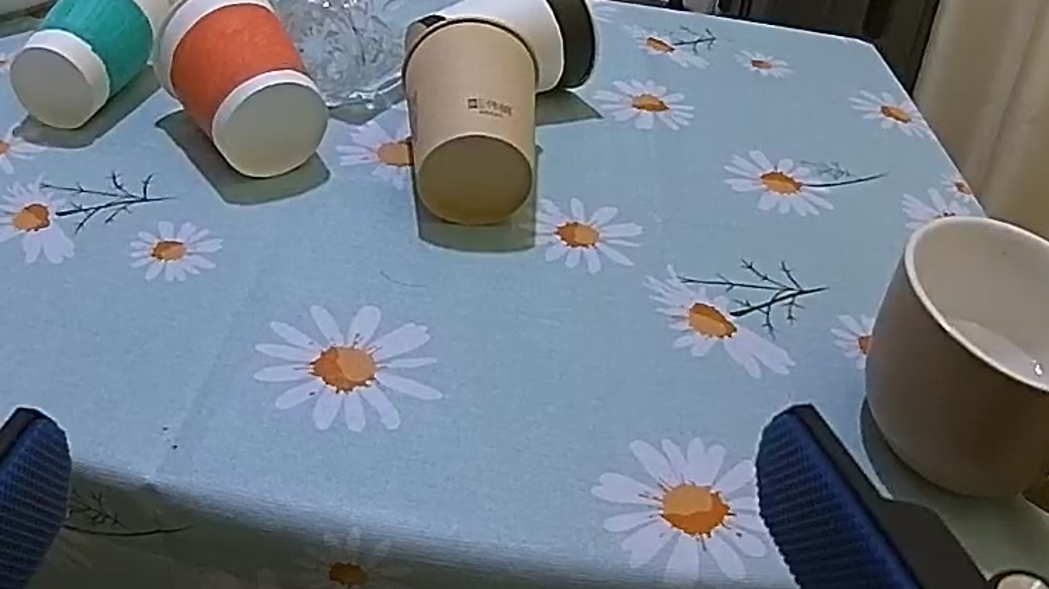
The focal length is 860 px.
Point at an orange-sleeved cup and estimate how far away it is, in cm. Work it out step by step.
Pixel: (227, 60)
Opposite edges: (190, 115), (293, 46)
Size in pixels = sqrt((293 - 190)^2 + (115 - 46)^2) = 124 px
Actual size: about 6.0 cm
Depth = focal length * actual size / size in pixels = 860 * 6.0 / 124 = 41.6 cm
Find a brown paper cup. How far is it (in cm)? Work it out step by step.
Pixel: (468, 73)
Opposite edges: (411, 122), (534, 122)
Size in pixels = 534 - 411 = 123 px
Actual size: about 5.5 cm
Depth = focal length * actual size / size in pixels = 860 * 5.5 / 123 = 38.5 cm
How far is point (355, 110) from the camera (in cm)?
47.7
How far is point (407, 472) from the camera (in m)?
0.268
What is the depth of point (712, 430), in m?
0.285
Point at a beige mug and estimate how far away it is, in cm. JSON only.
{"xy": [1026, 393], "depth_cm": 20.7}
